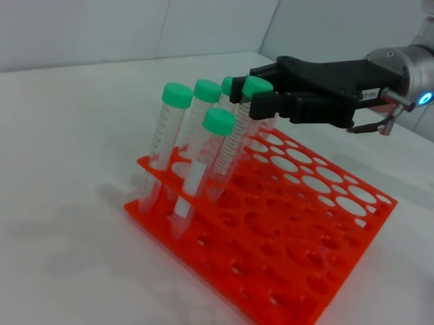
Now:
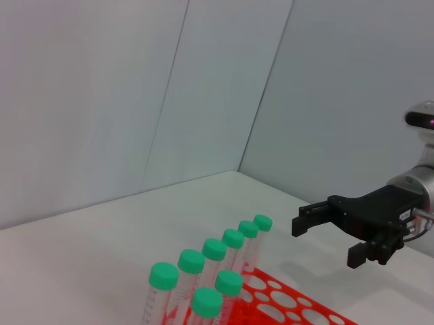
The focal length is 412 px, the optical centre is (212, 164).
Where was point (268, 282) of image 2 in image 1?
[285, 140]
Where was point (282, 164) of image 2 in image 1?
[307, 47]
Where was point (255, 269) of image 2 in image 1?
[273, 129]
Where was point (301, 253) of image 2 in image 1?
[318, 131]
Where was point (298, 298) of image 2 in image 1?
[313, 158]
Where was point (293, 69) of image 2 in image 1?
out of view
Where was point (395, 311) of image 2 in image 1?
[407, 190]
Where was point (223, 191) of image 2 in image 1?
[241, 69]
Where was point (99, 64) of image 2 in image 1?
out of view
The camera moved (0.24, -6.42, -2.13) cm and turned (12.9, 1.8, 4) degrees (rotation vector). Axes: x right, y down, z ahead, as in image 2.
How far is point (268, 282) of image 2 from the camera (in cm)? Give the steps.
Match in image 1: (285, 140)
Lens distortion: small
With the camera's turn undone = (285, 140) rotated by (-12.9, -1.8, -4) degrees = (274, 229)
Parallax in y = 229 − 282 = -53 px
Pixels from centre = 229 − 164 = 65 px
Depth = (focal length × move down − pixels from centre × move ahead) / parallax = (412 × (-6.42) − 65 × (-2.13)) / (-53) = (-2645.04 − (-138.45)) / (-53) = -2506.59 / (-53) = 47.3 cm
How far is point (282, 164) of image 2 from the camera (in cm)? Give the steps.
Match in image 1: (307, 47)
Lens distortion: small
With the camera's turn undone = (307, 47) rotated by (-12.9, -1.8, -4) degrees = (285, 138)
Parallax in y = 138 − 164 = -26 px
Pixels from centre = 138 − 164 = -26 px
Depth = (focal length × move down − pixels from centre × move ahead) / parallax = (412 × (-6.42) − (-26) × (-2.13)) / (-26) = (-2645.04 − 55.38) / (-26) = -2700.42 / (-26) = 103.9 cm
